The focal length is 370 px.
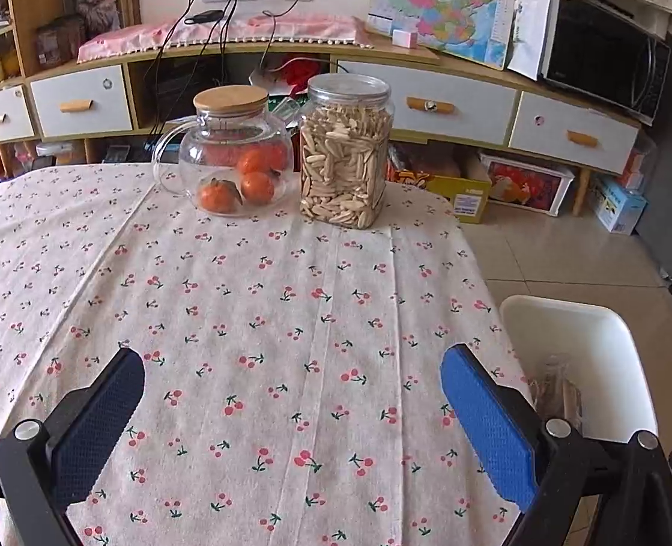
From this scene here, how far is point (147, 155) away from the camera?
0.94 meters

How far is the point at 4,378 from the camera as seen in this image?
0.21 meters

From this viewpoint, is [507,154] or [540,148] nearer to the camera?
[540,148]

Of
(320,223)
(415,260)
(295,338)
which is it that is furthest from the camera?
(320,223)

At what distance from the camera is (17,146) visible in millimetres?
894

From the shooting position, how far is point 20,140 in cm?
84.2

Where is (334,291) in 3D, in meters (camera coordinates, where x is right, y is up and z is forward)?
(-0.002, -0.017, 0.335)

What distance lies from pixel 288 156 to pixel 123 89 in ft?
2.36

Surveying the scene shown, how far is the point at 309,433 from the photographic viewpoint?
0.780 ft

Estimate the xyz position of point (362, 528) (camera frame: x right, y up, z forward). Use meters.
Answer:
(0.021, -0.159, 0.190)

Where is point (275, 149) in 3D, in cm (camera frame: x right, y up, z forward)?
(-6.6, 13.7, 39.1)

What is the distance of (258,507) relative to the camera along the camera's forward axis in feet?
0.64

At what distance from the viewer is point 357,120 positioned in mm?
332

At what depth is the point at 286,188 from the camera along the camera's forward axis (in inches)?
17.35

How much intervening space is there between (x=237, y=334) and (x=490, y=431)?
0.794 ft

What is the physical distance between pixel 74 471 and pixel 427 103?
945mm

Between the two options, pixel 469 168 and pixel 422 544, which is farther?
pixel 469 168

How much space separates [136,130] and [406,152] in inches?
30.21

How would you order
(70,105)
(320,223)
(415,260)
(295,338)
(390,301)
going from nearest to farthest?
(295,338) < (390,301) < (415,260) < (320,223) < (70,105)

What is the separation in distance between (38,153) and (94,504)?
4.002 feet

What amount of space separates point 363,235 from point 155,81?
0.81 m

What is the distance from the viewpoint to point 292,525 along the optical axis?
18.9cm

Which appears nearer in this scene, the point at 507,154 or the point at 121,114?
the point at 121,114
